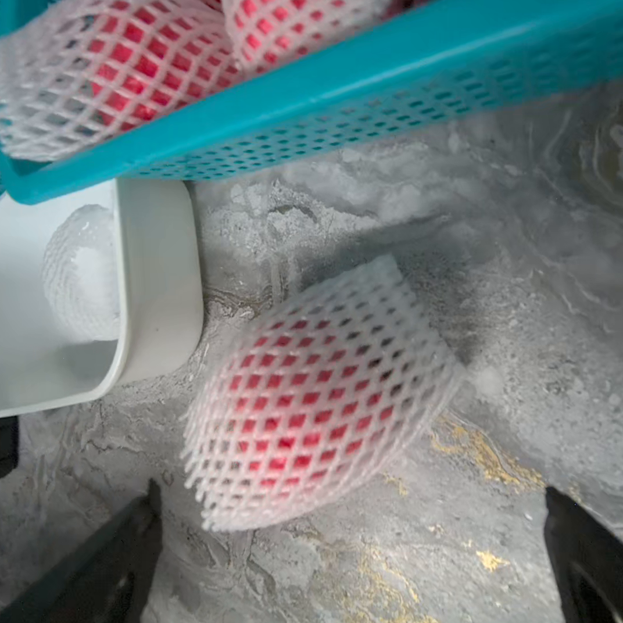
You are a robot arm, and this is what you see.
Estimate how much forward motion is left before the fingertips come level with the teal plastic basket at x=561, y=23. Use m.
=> 0.019
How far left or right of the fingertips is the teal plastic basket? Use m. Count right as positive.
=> 0.035
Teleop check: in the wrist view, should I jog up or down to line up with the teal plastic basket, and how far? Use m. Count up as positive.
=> 0.097
